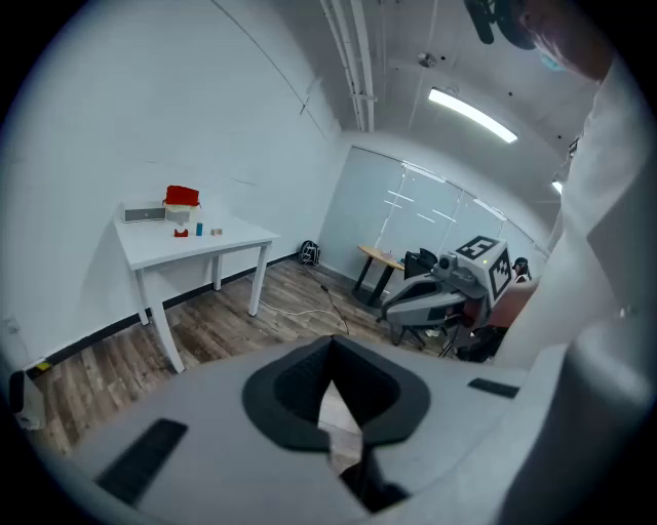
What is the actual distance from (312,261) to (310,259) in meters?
0.056

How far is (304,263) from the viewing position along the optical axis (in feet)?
8.930

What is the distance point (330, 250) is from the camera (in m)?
2.961

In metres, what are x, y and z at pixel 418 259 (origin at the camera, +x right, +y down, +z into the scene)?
(0.969, -0.010, 1.539)

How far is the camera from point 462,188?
203.2cm

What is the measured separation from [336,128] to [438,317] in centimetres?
306.8

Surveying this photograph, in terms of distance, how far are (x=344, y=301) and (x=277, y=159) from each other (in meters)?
1.892

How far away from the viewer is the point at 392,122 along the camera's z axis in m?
2.095

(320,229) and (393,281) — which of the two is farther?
(320,229)

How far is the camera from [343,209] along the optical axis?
107.56 inches

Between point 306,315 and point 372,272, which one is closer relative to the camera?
point 306,315

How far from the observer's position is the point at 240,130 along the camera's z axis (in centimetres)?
88.7

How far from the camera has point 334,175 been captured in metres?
2.599

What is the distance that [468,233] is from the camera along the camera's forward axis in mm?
2156

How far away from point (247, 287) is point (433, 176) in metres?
3.237

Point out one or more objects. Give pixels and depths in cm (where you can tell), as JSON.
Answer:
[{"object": "red container", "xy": [182, 194]}, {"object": "white table", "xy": [194, 242], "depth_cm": 53.4}]

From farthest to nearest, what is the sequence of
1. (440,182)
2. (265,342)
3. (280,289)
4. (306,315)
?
(440,182) > (280,289) > (306,315) > (265,342)

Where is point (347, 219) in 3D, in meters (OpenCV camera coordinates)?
(0.339, -0.748, 2.748)
